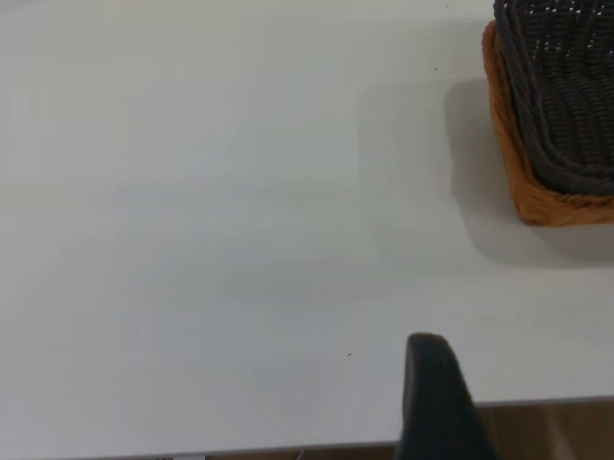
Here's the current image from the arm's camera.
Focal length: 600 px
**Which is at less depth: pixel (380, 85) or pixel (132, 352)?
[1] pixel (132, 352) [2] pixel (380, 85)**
[1]

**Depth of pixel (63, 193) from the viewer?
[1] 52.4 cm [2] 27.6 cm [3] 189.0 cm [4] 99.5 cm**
[1]

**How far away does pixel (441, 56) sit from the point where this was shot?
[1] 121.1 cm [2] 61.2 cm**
[2]

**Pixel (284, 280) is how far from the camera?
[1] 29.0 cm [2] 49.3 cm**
[2]

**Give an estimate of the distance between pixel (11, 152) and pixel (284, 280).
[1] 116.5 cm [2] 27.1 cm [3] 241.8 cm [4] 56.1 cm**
[2]

